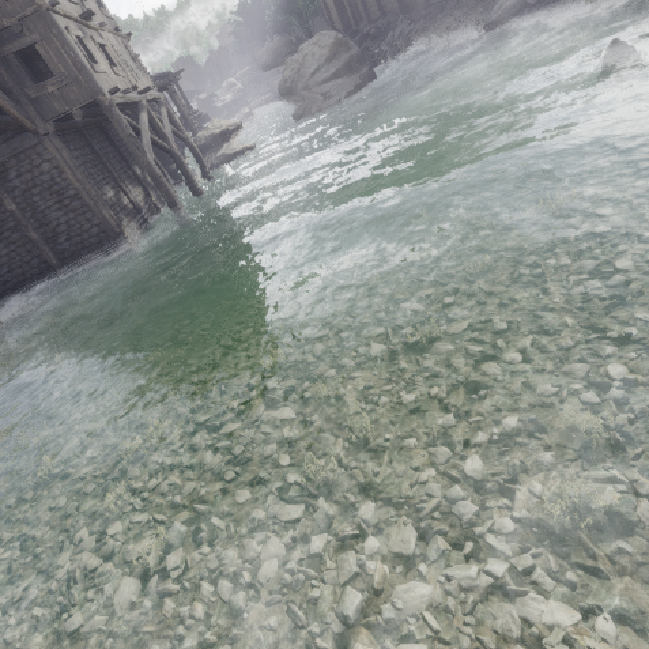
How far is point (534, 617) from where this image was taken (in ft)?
8.67

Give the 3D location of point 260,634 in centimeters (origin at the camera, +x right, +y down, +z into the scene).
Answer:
(-45, 214, 315)

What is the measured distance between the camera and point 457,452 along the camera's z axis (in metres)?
3.69

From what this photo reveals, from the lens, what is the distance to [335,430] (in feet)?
14.5

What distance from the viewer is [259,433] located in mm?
4814

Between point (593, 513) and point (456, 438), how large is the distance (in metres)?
1.07

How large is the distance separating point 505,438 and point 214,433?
3.14m

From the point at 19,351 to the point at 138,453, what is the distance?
23.3ft

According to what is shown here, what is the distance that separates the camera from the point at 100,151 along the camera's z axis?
16.3 metres

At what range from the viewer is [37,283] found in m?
15.5

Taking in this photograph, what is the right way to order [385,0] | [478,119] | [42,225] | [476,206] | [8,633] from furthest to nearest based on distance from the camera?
[385,0], [42,225], [478,119], [476,206], [8,633]

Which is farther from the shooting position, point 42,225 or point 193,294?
point 42,225

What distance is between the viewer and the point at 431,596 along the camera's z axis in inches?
115

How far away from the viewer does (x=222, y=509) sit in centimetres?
414

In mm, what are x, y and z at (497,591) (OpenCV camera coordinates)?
(1050, 1619, 2828)

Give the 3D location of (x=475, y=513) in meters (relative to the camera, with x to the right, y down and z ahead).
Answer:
(1.07, 1.33, 3.25)

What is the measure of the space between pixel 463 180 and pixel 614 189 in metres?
2.82

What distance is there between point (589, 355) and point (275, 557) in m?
3.14

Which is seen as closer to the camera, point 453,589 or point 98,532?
point 453,589

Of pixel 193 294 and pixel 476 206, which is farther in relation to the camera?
pixel 193 294

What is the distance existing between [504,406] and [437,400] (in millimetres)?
592

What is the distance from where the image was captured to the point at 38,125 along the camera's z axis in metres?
13.1

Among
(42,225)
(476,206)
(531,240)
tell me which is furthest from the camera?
(42,225)
